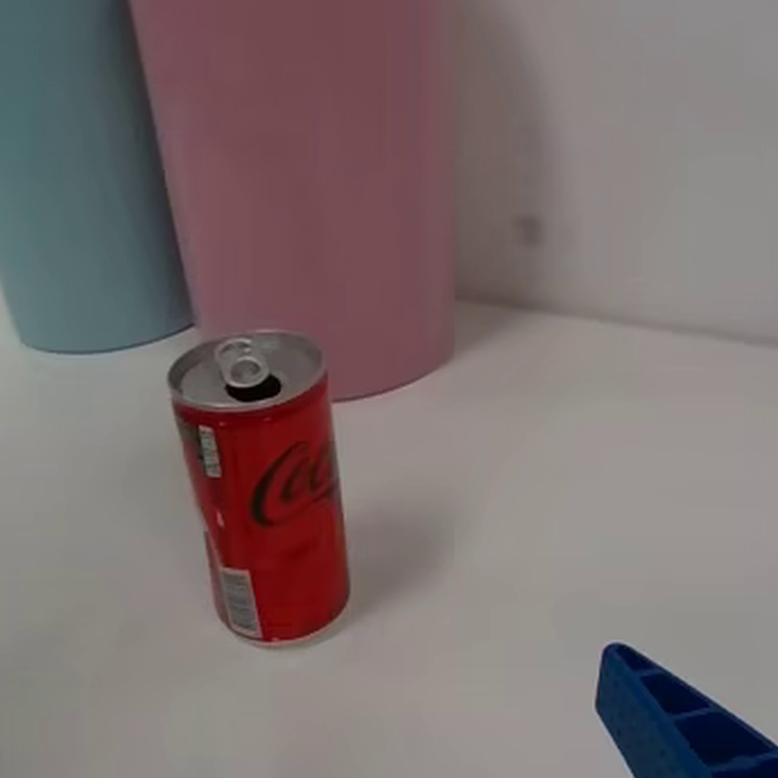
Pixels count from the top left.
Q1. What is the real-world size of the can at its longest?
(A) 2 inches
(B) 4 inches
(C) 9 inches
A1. B

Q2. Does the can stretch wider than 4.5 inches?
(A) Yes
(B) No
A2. B

